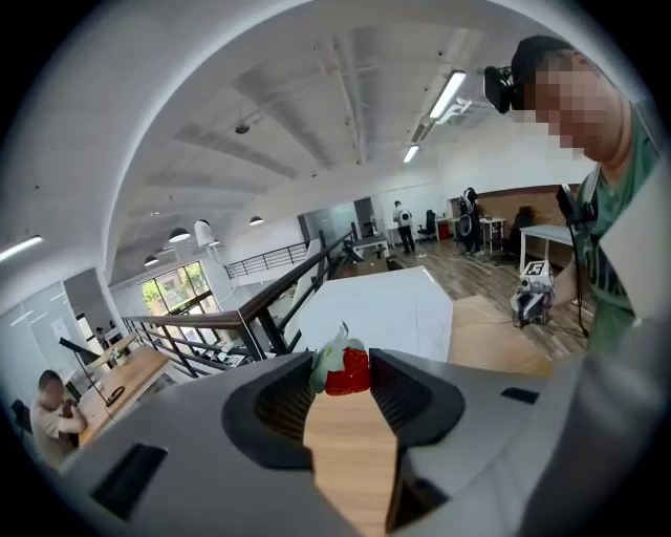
Let me know how far beyond pixel x=477, y=303 pixel x=198, y=324 sits along the viewing direction. Round it. Say it as you would aloud.
twelve centimetres
what depth is pixel x=343, y=319 at
Round it. Say it as you would aloud.
forty-four centimetres
Kindly provide the distance between pixel x=461, y=167 and pixel x=343, y=319. Round it. Say it as you would aloud.
five hundred forty-five centimetres
Can you tell how far pixel x=482, y=246 is from the camera? Round it. Say it as you would aloud.
three hundred three centimetres
Please report the distance between the lens and pixel x=448, y=160. Round it. Say it as you would aloud.
three hundred seventy-eight centimetres
